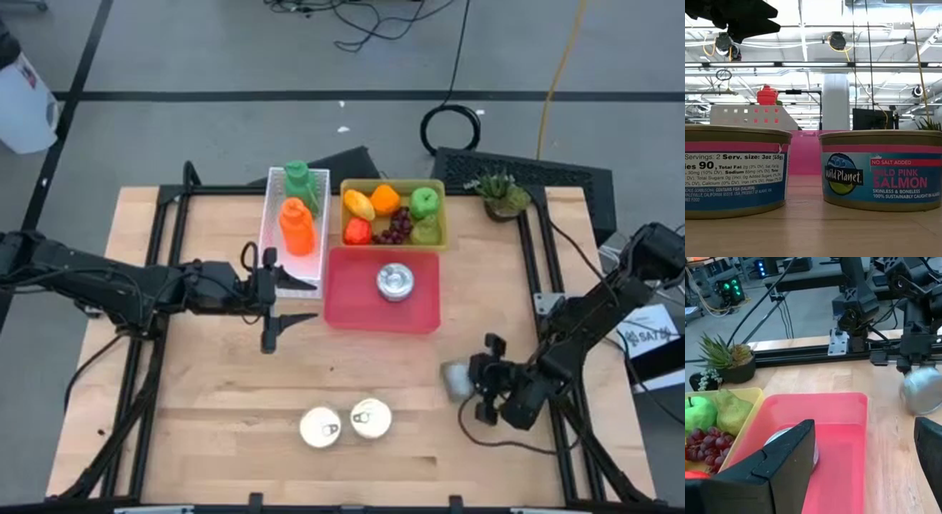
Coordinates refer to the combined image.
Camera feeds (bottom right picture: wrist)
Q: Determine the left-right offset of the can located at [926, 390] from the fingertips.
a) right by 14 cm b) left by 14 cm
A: a
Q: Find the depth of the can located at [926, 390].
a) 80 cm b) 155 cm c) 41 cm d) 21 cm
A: c
